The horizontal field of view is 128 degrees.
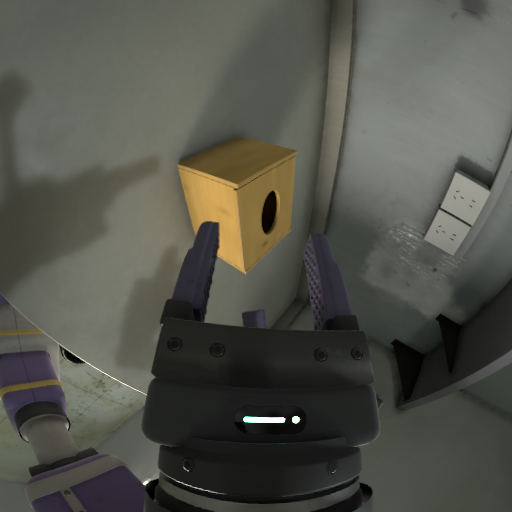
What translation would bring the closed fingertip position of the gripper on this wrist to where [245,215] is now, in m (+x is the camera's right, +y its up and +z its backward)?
(-0.014, 0.028, -0.087)

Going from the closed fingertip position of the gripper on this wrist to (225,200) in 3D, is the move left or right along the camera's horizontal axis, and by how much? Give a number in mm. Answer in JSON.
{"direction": "left", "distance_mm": 33}

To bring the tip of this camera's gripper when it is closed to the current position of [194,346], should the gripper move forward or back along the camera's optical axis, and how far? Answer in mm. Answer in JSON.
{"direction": "back", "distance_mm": 67}

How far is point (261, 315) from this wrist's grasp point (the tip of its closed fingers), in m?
0.104

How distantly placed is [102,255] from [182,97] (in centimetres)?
18.0

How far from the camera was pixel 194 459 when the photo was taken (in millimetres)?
35

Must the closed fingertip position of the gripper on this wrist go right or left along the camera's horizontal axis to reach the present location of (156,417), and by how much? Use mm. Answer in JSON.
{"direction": "left", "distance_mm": 30}

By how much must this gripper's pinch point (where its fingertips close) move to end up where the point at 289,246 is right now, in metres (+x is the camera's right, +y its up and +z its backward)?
(0.084, 0.015, -0.475)

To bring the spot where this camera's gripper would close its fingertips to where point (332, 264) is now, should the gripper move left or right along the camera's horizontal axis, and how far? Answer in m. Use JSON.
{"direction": "right", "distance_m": 0.033}

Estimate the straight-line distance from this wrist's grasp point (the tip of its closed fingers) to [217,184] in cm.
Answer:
10.0

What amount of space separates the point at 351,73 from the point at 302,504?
0.555 meters

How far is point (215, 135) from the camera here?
0.807ft

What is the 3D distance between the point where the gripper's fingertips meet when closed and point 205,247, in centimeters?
3.7

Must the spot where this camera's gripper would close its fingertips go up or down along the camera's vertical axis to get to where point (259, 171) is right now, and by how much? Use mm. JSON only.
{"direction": "up", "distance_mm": 67}

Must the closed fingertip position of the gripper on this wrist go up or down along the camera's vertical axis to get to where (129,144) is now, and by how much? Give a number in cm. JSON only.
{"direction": "up", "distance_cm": 9.1}

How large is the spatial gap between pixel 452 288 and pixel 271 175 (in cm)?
57.9

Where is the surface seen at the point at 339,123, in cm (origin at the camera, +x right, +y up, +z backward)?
(18.0, 28.6, -41.8)

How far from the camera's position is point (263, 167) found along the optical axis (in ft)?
0.677

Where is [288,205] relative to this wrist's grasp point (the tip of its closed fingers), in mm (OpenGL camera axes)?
(36, 53, -151)

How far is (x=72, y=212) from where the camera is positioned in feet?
0.506
